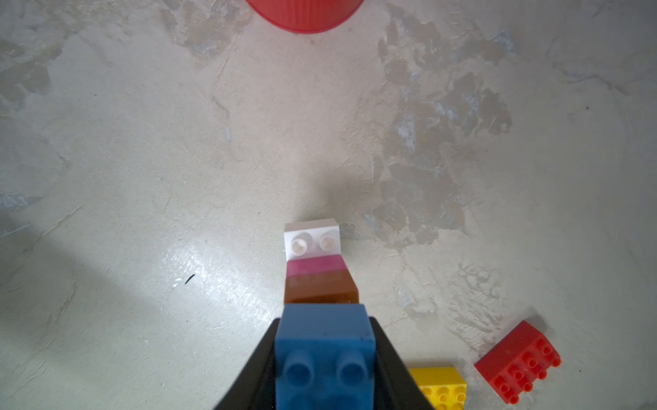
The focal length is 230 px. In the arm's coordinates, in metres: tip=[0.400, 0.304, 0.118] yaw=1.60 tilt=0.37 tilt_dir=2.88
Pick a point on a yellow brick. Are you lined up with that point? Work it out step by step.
Yellow brick: pixel (441, 383)
Going straight down, the gripper lands at: (326, 334)
Gap right in the picture: about 0.115 m
Gap up in the picture: about -0.110 m
Picture right, in the arm's axes = (cos(yaw), sin(yaw)) = (cos(1.60), sin(1.60)) = (-0.029, 1.000)
Picture up, in the arm's axes = (-sin(yaw), cos(yaw)) = (-1.000, -0.029)
Move = gap right * picture right + gap up * picture up = 0.115 * (-0.029, 1.000) + (-0.110) * (-1.000, -0.029) = (0.107, 0.118) m
New position = tip + move = (0.400, 0.304) + (0.107, 0.118) = (0.507, 0.422) m
Length of the move = sqrt(0.107^2 + 0.118^2) = 0.159 m
Lined up (within 0.02 m)? 0.159 >= 0.02, so no
